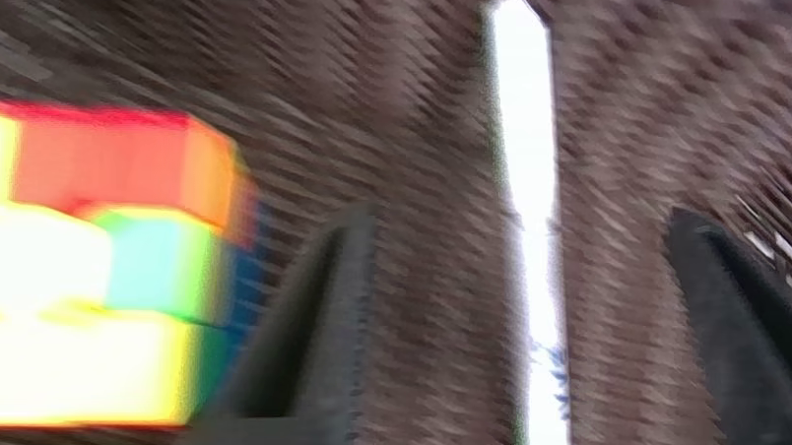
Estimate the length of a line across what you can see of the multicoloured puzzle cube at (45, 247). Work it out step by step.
Real size ≈ 5.9 cm
Opposite edges: (45, 105), (45, 426)
Size in pixels = 426 − 105 = 321 px
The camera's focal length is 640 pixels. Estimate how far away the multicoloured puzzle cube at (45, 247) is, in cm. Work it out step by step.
Distance from the camera = focal length × real size / size in pixels = 640 × 5.9 / 321 = 11.8 cm
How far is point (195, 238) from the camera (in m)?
0.119
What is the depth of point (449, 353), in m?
0.186
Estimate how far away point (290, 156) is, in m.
0.187
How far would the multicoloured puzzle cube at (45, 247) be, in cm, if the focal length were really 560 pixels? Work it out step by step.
Distance from the camera = focal length × real size / size in pixels = 560 × 5.9 / 321 = 10.3 cm
